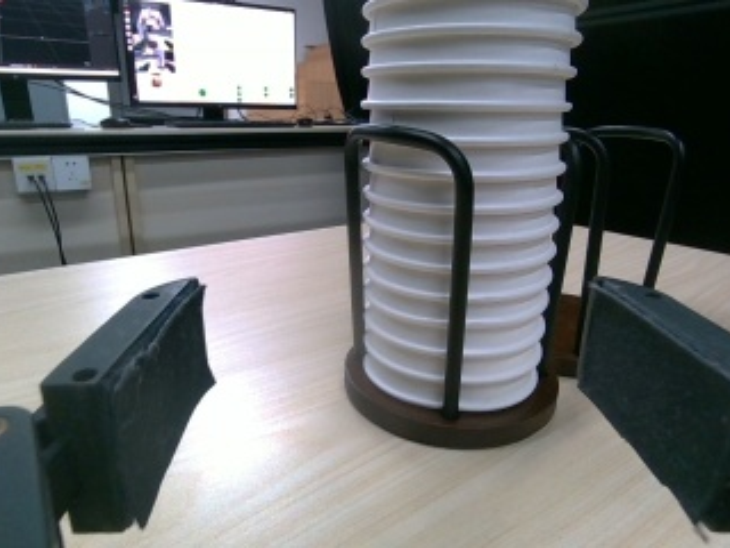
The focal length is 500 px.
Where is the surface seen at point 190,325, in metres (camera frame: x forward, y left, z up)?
(0.093, 0.033, -0.010)

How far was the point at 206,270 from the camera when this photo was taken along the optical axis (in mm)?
439

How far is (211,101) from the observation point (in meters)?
1.725

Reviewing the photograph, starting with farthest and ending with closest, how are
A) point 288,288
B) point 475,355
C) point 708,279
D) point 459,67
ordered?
point 708,279 > point 288,288 > point 475,355 > point 459,67

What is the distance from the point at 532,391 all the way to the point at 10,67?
1.754 m

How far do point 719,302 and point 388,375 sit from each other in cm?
30.7

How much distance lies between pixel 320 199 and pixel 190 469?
1566 millimetres

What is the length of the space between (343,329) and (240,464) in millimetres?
138

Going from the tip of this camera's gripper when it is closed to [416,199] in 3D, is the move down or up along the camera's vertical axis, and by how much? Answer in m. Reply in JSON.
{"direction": "up", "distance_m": 0.037}

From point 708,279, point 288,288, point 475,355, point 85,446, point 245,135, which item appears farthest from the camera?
point 245,135

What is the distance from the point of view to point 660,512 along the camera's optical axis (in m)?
0.184

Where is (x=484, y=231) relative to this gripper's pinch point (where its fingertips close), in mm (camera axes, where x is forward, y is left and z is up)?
(80, -41, 24)

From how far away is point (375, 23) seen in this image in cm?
19.6

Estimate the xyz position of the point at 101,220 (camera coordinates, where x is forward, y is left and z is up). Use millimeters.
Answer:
(1344, 733, 149)

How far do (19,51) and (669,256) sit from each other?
5.664 ft

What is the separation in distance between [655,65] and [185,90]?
1421mm

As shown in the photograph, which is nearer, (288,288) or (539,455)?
(539,455)

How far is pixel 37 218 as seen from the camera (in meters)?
1.249

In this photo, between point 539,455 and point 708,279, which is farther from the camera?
point 708,279

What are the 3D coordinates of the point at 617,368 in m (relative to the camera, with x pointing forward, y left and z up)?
(0.092, -0.046, -0.017)

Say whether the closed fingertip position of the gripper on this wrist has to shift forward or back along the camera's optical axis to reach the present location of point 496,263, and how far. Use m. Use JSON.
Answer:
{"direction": "forward", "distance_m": 0.084}

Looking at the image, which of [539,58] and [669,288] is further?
[669,288]

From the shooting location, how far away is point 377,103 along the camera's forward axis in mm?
196

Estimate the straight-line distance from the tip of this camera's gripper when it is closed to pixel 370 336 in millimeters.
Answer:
127

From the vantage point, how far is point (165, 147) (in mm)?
1095

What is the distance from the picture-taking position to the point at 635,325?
8.6 centimetres

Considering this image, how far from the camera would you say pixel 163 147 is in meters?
1.092
